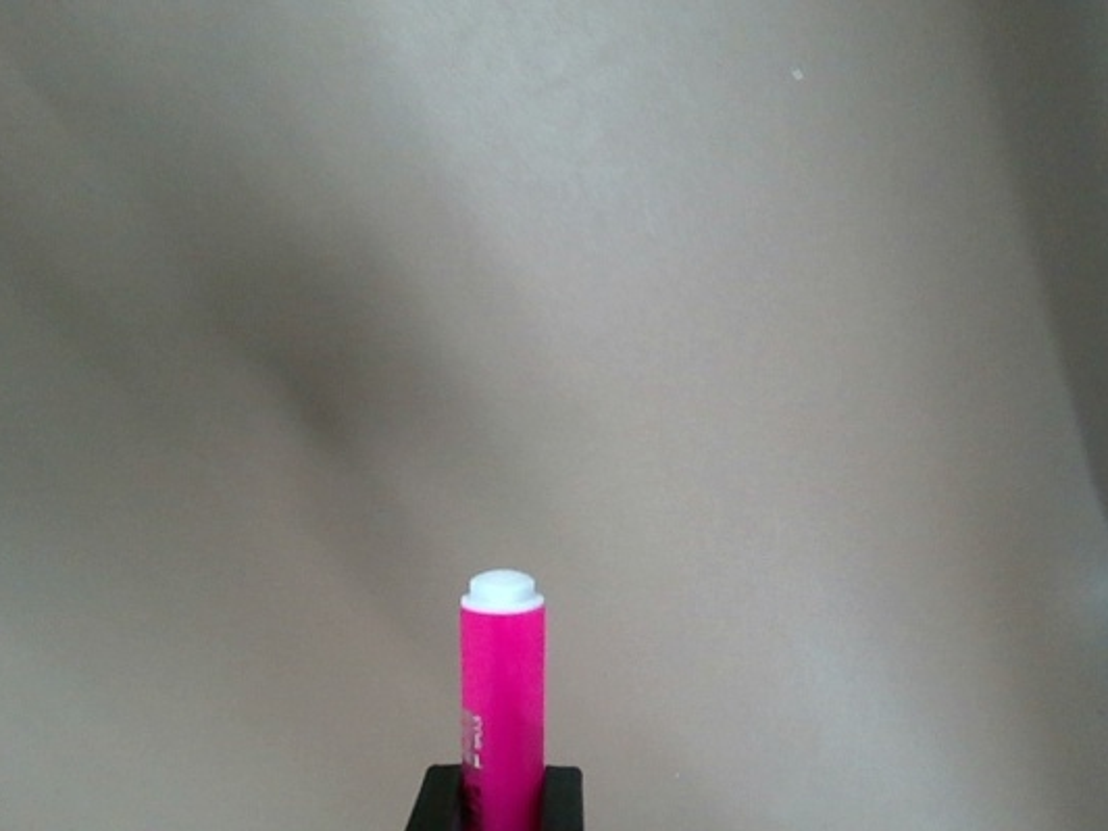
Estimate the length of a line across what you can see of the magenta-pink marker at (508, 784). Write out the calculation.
Real size ≈ 1.3 cm
Endpoints: (465, 784), (540, 784)
Apparent size = 540 - 465 = 75 px
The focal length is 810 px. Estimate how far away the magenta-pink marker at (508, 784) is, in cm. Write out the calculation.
Depth = focal length × real size / apparent size = 810 × 1.3 / 75 = 14.0 cm
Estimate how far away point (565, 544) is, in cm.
42.0
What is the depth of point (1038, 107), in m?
0.35
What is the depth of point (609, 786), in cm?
50.4
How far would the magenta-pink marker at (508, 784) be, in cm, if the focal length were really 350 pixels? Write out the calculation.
Depth = focal length × real size / apparent size = 350 × 1.3 / 75 = 6.1 cm
